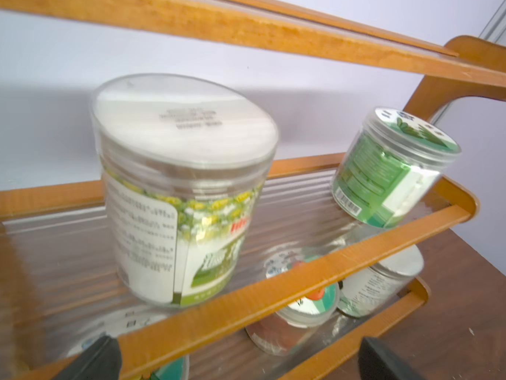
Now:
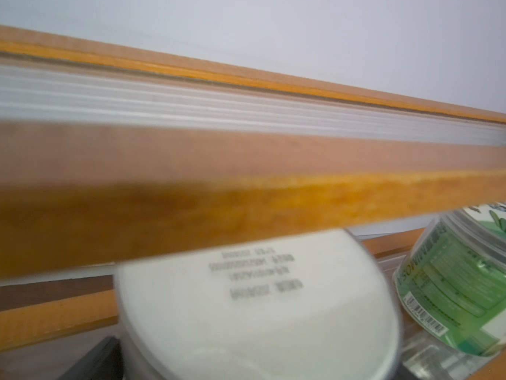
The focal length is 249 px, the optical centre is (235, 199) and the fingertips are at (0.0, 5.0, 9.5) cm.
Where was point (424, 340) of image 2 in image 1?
[352, 225]
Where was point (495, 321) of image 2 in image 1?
[390, 197]
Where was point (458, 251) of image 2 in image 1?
[370, 147]
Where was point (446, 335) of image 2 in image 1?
[360, 213]
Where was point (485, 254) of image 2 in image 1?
[385, 145]
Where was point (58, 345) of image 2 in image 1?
[64, 211]
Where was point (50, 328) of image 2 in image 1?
[56, 201]
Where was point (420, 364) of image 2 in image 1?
[343, 238]
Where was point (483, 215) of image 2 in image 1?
[390, 119]
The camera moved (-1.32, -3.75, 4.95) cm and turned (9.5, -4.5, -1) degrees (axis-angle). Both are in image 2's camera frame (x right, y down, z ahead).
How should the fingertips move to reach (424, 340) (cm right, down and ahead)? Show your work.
Same point in image 1: (352, 225)
Lens distortion: small, but non-square pixels can throw off triangulation
Estimated depth ~ 18.6 cm
Right of the camera ~ 14.1 cm
Down from the camera ~ 9.8 cm
From the fingertips = (right, down, depth) - fingertips = (14.1, 9.8, 18.6) - (0.0, 5.0, 9.5) = (14.1, 4.8, 9.1) cm
Between the fingers? no
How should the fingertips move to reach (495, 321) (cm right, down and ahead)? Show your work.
Same point in image 1: (390, 197)
Lens distortion: small, but non-square pixels can throw off triangulation
Estimated depth ~ 16.5 cm
Right of the camera ~ 17.3 cm
Down from the camera ~ 7.5 cm
From the fingertips = (right, down, depth) - fingertips = (17.3, 7.5, 16.5) - (0.0, 5.0, 9.5) = (17.3, 2.5, 7.0) cm
Between the fingers? no
